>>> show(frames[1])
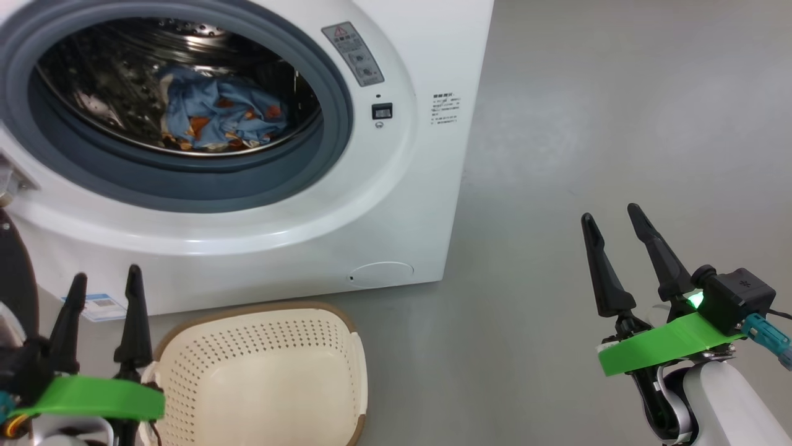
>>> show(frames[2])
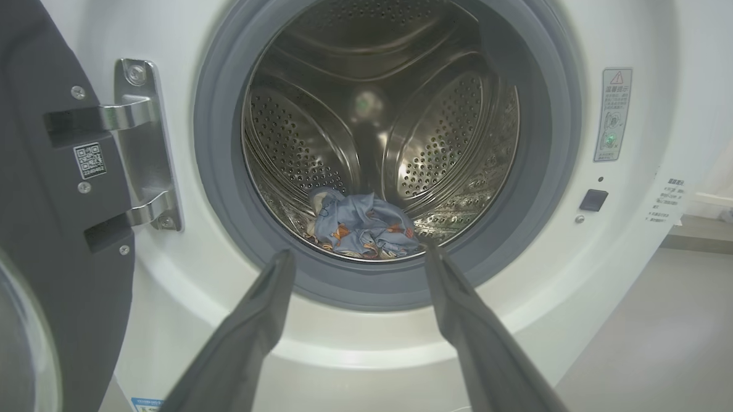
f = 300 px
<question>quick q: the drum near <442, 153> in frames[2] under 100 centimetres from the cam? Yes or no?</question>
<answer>yes</answer>
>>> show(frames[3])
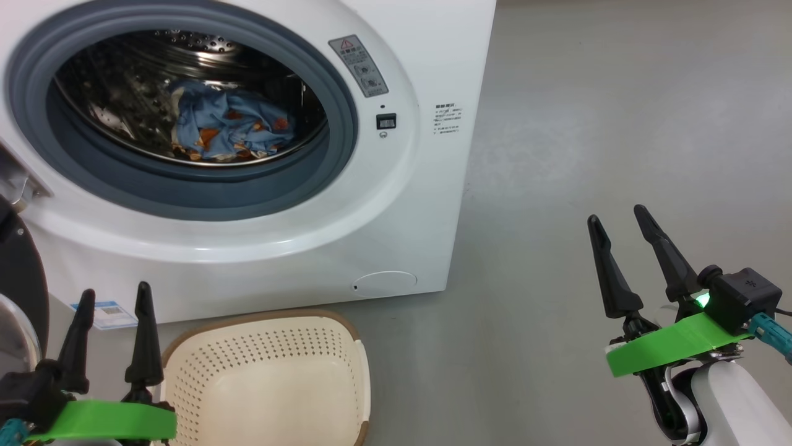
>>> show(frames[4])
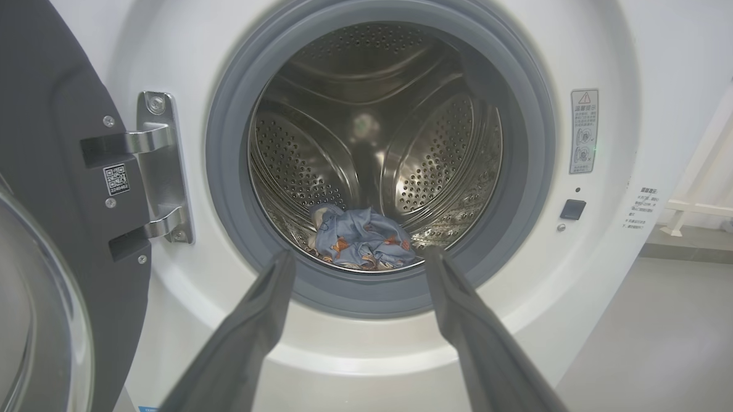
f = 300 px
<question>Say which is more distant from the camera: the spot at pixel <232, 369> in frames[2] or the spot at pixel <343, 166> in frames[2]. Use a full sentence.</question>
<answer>Comparing the spot at pixel <343, 166> in frames[2] and the spot at pixel <232, 369> in frames[2], the more distant object is the spot at pixel <343, 166> in frames[2].</answer>
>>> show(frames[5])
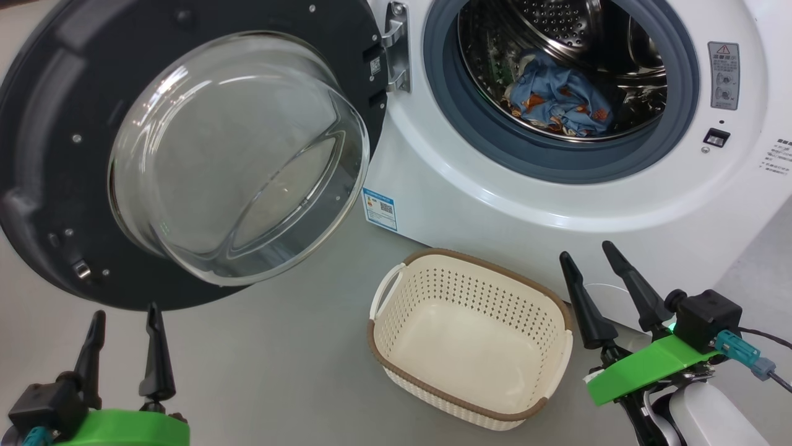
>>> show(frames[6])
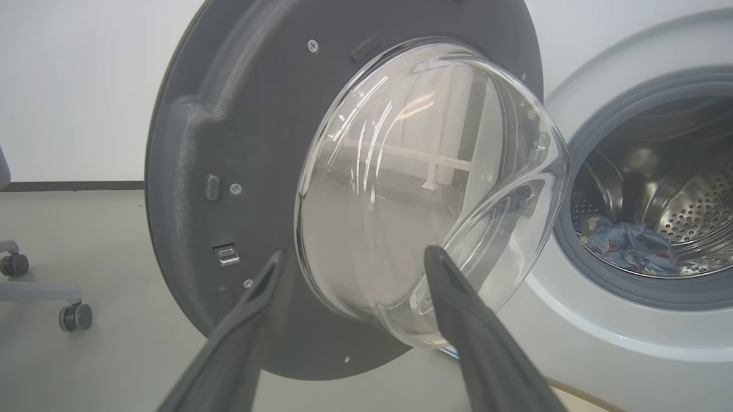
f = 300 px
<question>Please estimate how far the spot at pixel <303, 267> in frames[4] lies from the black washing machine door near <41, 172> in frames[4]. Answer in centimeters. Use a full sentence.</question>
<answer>distance from the spot at pixel <303, 267> in frames[4] to the black washing machine door near <41, 172> in frames[4] is roughly 24.3 centimetres</answer>
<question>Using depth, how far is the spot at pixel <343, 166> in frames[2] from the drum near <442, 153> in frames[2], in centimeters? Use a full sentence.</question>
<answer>As the crow flies, the spot at pixel <343, 166> in frames[2] to the drum near <442, 153> in frames[2] is 20.3 centimetres.</answer>
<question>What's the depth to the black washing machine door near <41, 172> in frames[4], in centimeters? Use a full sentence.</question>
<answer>Measured from the camera, the black washing machine door near <41, 172> in frames[4] is 16.4 centimetres away.</answer>
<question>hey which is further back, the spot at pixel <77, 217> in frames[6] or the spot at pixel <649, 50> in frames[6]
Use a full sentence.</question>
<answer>Of the pair the spot at pixel <77, 217> in frames[6] and the spot at pixel <649, 50> in frames[6], the one farther out is the spot at pixel <77, 217> in frames[6].</answer>
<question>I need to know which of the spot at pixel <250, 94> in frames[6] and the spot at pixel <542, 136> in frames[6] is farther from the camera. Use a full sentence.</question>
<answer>Between the spot at pixel <250, 94> in frames[6] and the spot at pixel <542, 136> in frames[6], the one lying at greater depth is the spot at pixel <542, 136> in frames[6].</answer>
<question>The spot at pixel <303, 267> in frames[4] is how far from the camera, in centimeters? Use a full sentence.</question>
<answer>The estimated depth of the spot at pixel <303, 267> in frames[4] from the camera is 36.0 centimetres.</answer>
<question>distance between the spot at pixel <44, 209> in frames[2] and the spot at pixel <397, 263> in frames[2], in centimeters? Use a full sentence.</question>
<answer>The straight-line distance between the spot at pixel <44, 209> in frames[2] and the spot at pixel <397, 263> in frames[2] is 32.7 centimetres.</answer>
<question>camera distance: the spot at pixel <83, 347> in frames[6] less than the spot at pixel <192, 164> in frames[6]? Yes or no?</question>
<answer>no</answer>
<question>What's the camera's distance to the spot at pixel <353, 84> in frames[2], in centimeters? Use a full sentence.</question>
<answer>The z-distance from the camera to the spot at pixel <353, 84> in frames[2] is 55.6 centimetres.</answer>
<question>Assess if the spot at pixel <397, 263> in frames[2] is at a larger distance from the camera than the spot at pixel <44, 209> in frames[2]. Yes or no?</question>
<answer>yes</answer>
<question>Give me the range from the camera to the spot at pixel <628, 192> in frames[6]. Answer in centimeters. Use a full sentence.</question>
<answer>Seen from the camera, the spot at pixel <628, 192> in frames[6] lies at a depth of 68.4 centimetres.</answer>
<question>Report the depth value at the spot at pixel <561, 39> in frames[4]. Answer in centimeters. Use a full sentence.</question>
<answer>The image puts the spot at pixel <561, 39> in frames[4] at a depth of 24.6 centimetres.</answer>
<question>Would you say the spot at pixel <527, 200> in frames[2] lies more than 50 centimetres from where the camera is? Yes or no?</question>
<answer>no</answer>
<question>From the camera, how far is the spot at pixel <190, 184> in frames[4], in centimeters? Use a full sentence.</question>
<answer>The camera is separated from the spot at pixel <190, 184> in frames[4] by 27.3 centimetres.</answer>
